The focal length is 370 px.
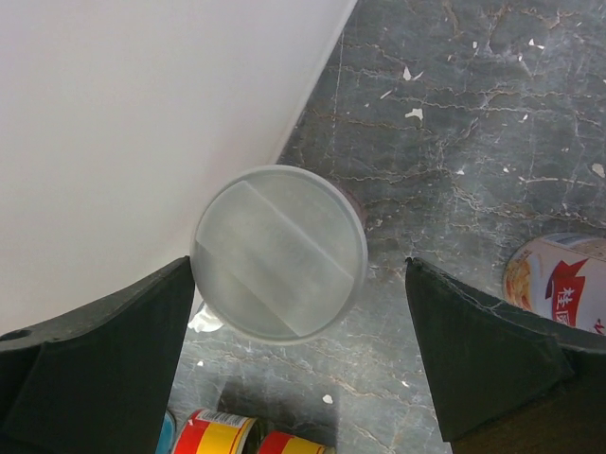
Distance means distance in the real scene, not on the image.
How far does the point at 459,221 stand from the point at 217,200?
165 millimetres

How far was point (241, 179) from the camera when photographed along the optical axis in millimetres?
130

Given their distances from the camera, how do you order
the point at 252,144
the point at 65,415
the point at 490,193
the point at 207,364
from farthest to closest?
the point at 207,364 → the point at 252,144 → the point at 490,193 → the point at 65,415

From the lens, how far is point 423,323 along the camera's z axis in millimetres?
127

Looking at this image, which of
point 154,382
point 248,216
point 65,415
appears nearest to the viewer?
point 65,415

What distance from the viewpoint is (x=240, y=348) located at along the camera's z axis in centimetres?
27.0

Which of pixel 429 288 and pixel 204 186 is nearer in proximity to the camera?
pixel 429 288

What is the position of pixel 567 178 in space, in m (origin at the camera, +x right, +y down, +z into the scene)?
(0.159, -0.030, 0.220)

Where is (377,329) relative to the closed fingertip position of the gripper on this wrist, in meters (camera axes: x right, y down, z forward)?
(0.052, 0.052, 0.101)

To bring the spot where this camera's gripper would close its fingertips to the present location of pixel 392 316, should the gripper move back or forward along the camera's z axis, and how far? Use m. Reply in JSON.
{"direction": "forward", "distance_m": 0.098}

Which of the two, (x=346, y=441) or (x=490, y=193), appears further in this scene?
(x=346, y=441)

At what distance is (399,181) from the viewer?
23.8 centimetres

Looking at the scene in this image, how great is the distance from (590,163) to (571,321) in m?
0.118

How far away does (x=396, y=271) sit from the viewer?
0.801 ft

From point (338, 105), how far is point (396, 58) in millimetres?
46

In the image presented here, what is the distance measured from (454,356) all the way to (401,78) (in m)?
0.184

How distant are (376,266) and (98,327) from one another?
190 millimetres

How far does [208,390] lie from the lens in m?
0.278

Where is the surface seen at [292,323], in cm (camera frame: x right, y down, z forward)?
(-0.4, 3.4, 13.1)

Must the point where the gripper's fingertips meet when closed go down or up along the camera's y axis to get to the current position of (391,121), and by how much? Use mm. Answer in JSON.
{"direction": "up", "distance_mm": 85}

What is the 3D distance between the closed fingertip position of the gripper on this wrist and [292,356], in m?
0.136

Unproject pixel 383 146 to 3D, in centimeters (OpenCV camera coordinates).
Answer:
(5.2, -5.3, 23.8)

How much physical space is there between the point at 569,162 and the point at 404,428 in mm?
202

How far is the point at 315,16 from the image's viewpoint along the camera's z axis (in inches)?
9.25

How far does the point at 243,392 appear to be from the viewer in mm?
273

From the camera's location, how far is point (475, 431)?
0.296 ft

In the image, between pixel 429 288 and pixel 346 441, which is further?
pixel 346 441
